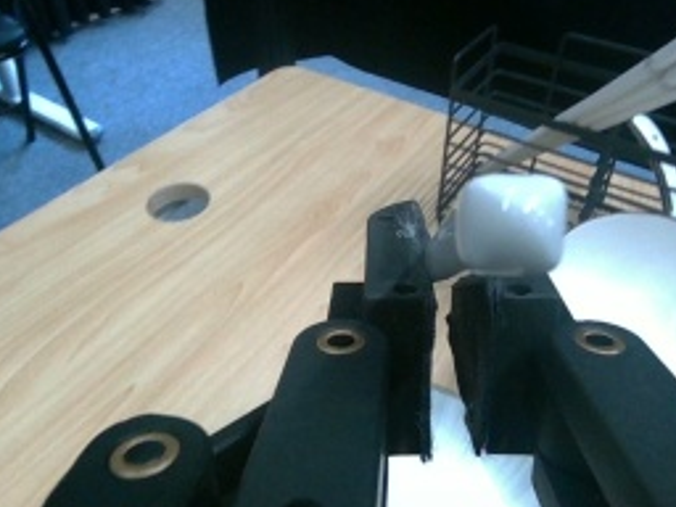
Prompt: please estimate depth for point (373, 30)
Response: Somewhere near 150.2 cm.

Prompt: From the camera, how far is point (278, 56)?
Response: Around 153.3 cm.

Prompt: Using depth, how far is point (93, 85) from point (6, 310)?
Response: roughly 170.3 cm

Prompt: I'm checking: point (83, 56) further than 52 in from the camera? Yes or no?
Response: Yes.

